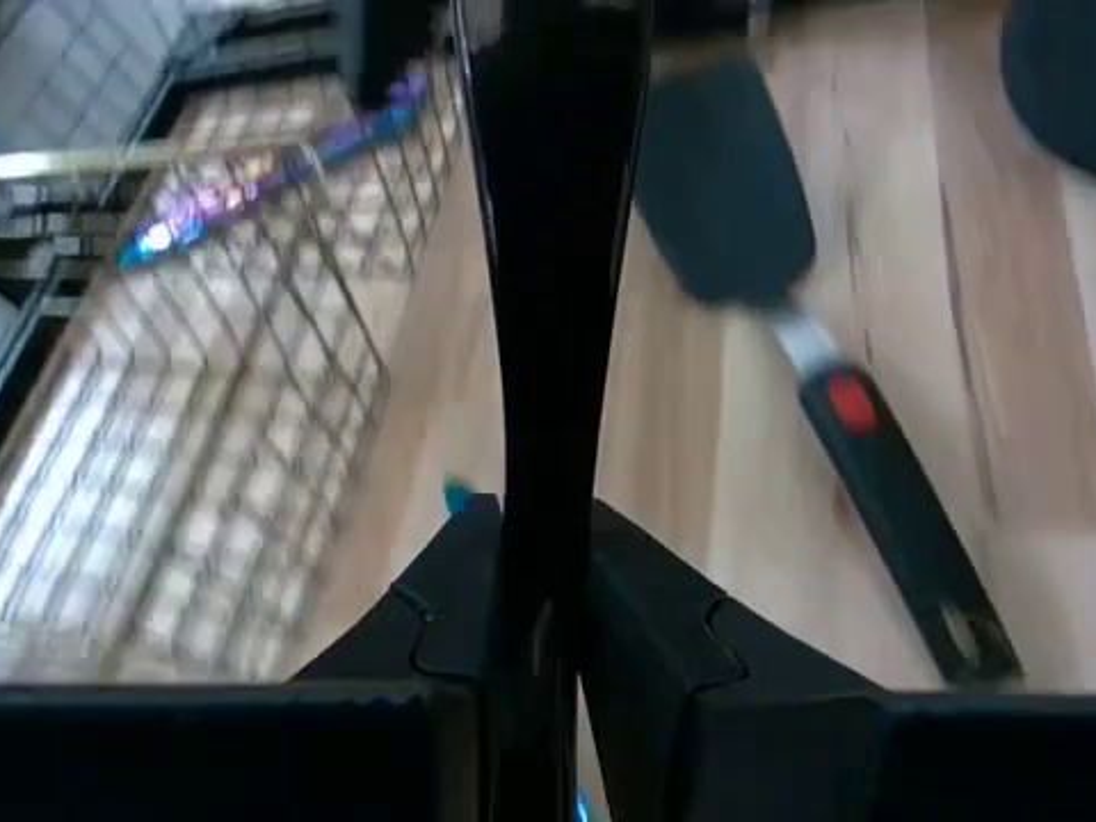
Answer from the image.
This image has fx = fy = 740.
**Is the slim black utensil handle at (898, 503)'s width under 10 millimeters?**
No

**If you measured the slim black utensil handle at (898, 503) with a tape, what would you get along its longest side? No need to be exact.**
About 116 millimeters

